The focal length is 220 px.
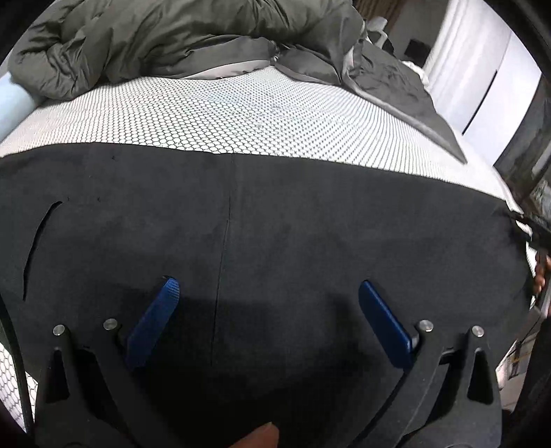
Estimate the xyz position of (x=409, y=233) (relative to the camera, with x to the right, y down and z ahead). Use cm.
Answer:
(14.1, 1.1, 19.7)

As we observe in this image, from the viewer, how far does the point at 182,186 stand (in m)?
0.178

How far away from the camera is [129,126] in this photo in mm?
244

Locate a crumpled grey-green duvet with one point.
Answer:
[176,34]

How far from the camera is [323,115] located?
0.380 m

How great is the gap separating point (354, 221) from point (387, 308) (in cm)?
11.6

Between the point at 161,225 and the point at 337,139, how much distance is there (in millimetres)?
295

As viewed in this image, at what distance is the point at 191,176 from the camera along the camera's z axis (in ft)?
0.617

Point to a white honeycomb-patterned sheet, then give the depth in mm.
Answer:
[222,115], 302 mm

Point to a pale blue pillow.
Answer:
(8,101)

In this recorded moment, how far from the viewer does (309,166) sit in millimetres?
228

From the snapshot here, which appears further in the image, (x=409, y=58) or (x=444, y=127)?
(x=409, y=58)

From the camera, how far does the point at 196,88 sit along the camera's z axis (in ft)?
1.185

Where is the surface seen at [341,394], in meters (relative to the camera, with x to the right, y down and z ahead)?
(0.039, 0.099, 0.093)

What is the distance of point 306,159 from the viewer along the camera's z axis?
237 millimetres

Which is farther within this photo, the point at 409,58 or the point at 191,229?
the point at 409,58

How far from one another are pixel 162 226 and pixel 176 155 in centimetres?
9.2

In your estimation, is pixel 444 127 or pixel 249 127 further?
pixel 444 127

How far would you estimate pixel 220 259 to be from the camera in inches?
5.63

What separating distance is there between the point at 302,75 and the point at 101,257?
0.575m
